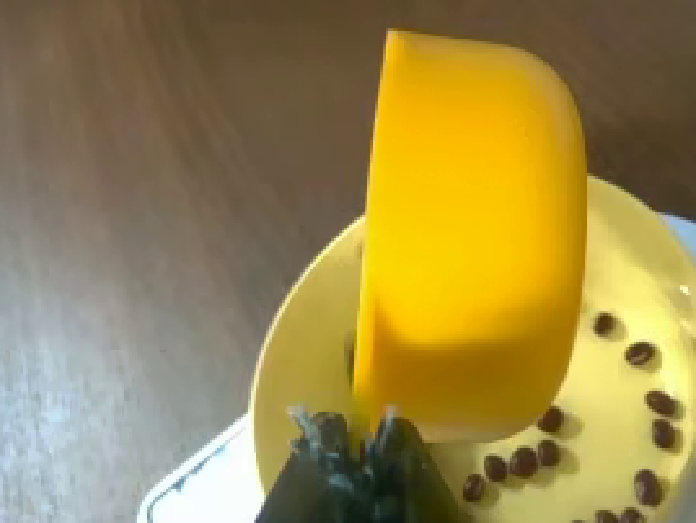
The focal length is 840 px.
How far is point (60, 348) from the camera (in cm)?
39.4
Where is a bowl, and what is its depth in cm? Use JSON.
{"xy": [642, 286], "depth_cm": 22.7}
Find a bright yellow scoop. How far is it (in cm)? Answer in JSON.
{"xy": [474, 239], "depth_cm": 10.8}
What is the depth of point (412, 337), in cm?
10.6
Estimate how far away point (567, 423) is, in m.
0.229
